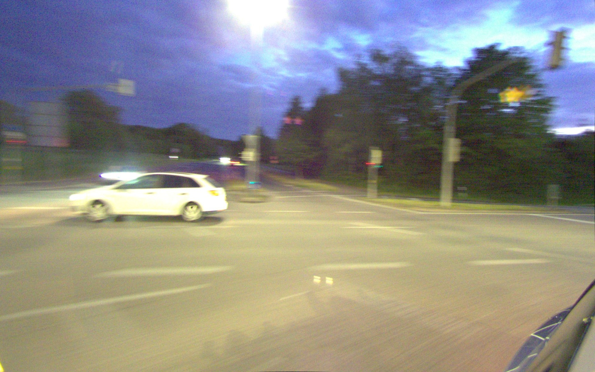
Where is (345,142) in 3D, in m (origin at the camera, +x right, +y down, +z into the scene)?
(5.42, -4.01, 32.20)

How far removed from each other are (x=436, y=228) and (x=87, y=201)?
32.7ft

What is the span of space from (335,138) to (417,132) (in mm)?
8523

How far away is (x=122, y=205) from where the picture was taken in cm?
854

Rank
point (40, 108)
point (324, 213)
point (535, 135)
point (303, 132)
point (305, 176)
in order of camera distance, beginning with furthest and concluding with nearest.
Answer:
point (305, 176), point (303, 132), point (535, 135), point (40, 108), point (324, 213)

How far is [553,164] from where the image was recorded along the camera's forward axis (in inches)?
1066

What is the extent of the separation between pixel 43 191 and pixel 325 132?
86.8 feet

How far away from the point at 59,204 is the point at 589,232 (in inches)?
723

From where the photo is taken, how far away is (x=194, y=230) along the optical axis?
7.68 m

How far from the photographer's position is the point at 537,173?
26538 millimetres

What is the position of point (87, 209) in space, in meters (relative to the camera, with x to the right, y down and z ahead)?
(-5.64, 0.72, 8.42)

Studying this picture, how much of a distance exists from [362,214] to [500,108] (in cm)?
1945

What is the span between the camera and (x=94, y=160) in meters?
40.8

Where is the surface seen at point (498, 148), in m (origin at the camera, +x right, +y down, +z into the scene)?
(18.10, -2.85, 27.11)

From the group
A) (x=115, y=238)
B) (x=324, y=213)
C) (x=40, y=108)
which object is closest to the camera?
(x=115, y=238)

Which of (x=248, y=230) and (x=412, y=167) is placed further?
(x=412, y=167)

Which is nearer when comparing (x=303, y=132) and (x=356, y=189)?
(x=356, y=189)

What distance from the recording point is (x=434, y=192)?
2674cm

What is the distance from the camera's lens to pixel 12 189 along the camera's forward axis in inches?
687

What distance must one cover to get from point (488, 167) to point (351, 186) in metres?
12.6

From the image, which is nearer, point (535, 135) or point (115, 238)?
point (115, 238)

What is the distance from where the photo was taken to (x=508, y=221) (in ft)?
37.1

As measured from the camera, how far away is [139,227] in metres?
7.79
